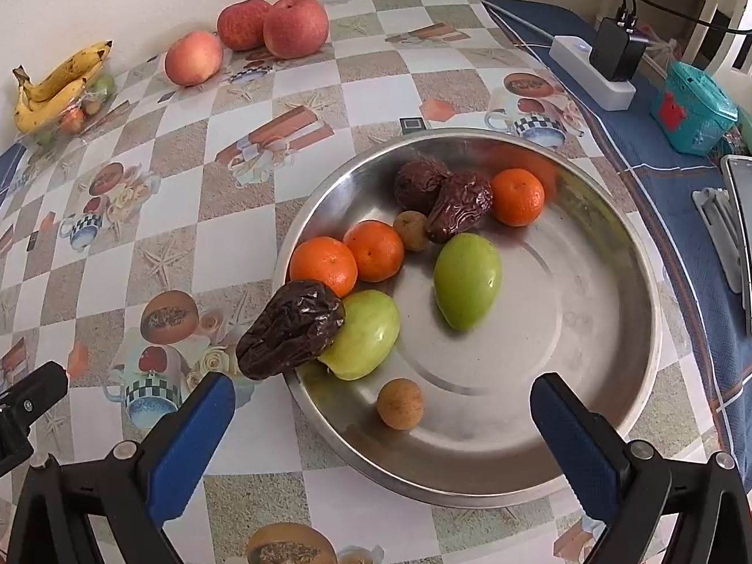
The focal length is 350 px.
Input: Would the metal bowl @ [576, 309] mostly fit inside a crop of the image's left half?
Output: no
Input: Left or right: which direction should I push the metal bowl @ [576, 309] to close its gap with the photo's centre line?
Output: left
